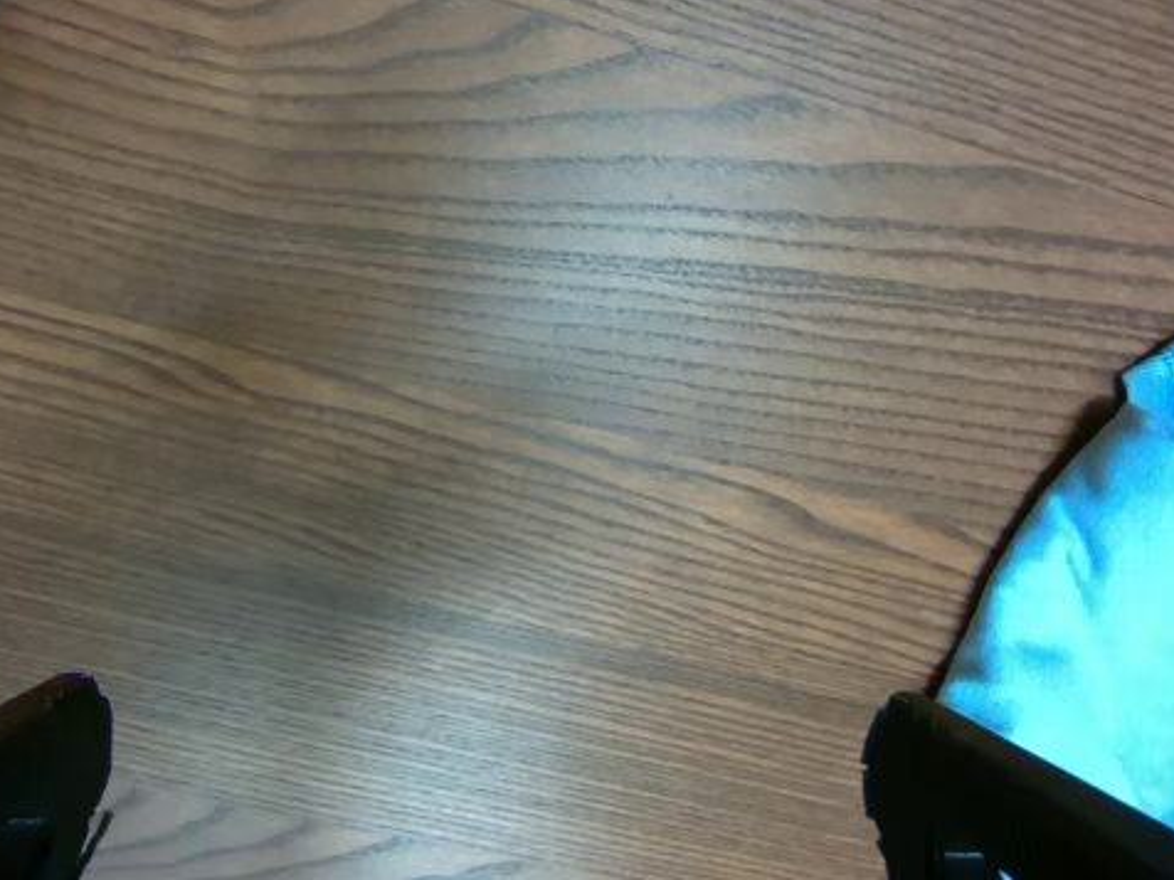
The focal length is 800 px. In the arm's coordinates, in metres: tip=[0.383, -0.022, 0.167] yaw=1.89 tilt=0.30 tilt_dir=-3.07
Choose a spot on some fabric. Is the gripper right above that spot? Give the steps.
Fabric: pixel (1118, 656)
Going straight down, the gripper lands at: (452, 452)
Offset right in the image ≈ 0.236 m
Offset up in the image ≈ -0.072 m
Image right, in the arm's axes = (cos(yaw), sin(yaw)) = (cos(1.89), sin(1.89)) = (-0.314, 0.949)
Image up, in the arm's axes = (-sin(yaw), cos(yaw)) = (-0.949, -0.314)
Move = offset right · image right + offset up · image up = 0.236 · (-0.314, 0.949) + (-0.072) · (-0.949, -0.314) = (-0.006, 0.247) m
Target = tip + move = (0.383, -0.022) + (-0.006, 0.247) = (0.377, 0.225) m
Length of the move = √((-0.006)² + 0.247²) = 0.247 m
Lined up (within 0.02 m)? 0.247 ≥ 0.02, so no
